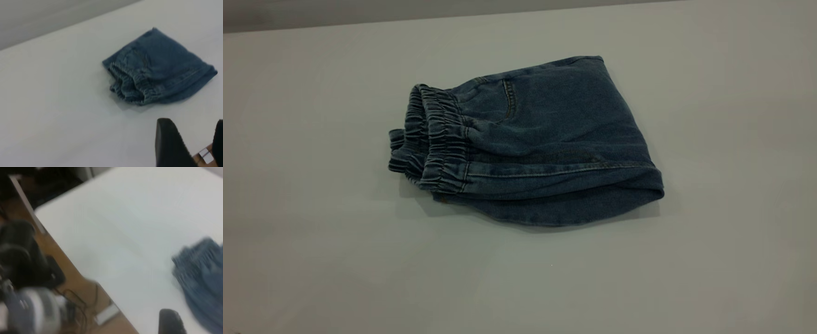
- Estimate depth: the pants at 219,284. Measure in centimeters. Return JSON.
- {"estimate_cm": 60.7}
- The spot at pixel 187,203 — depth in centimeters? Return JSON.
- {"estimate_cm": 83.1}
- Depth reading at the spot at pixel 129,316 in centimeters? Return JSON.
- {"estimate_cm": 63.6}
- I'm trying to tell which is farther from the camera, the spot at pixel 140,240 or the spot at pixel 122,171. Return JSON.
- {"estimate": "spot at pixel 122,171"}
